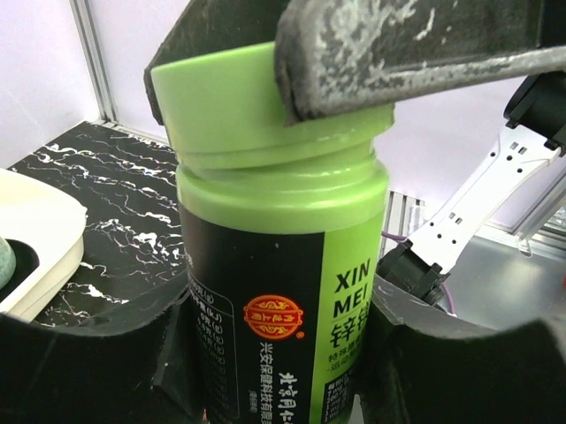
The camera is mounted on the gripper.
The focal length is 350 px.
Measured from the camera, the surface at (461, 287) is 0.61 meters away.
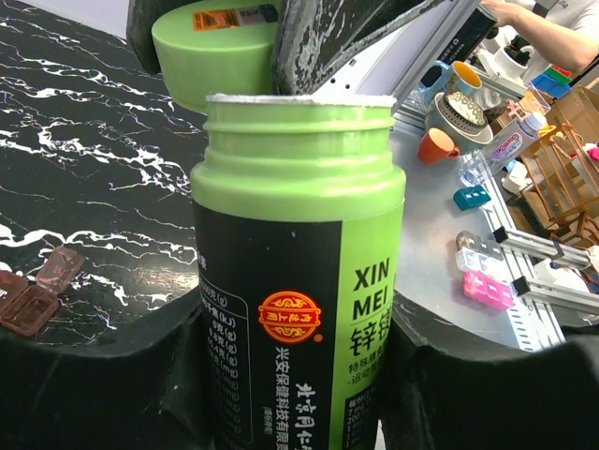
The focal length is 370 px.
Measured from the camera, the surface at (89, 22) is 0.58 meters away.
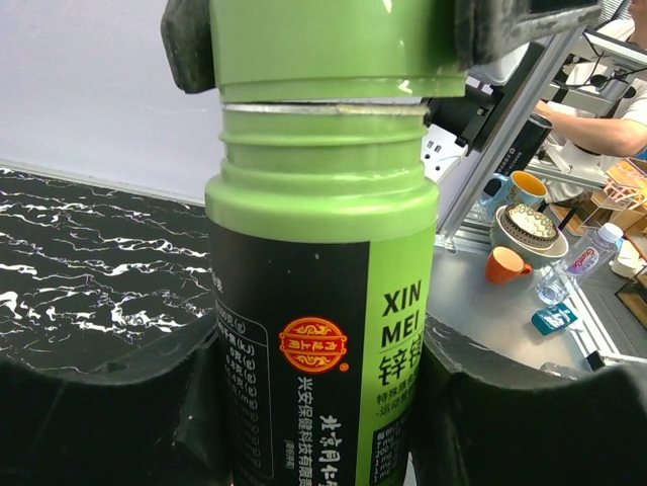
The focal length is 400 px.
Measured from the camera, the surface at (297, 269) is 0.07 meters away.
